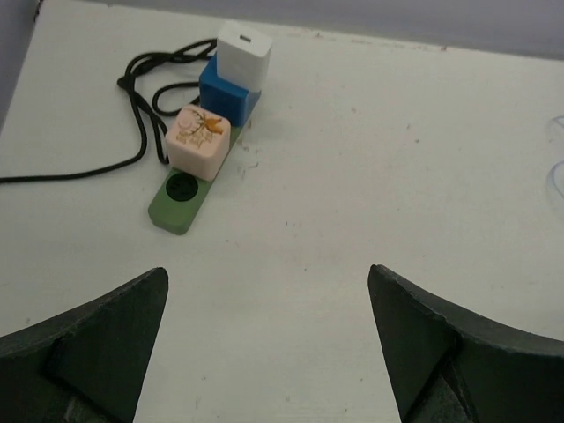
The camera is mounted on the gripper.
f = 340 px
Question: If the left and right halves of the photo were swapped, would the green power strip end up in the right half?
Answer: Yes.

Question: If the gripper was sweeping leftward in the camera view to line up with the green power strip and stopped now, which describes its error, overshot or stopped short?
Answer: Stopped short.

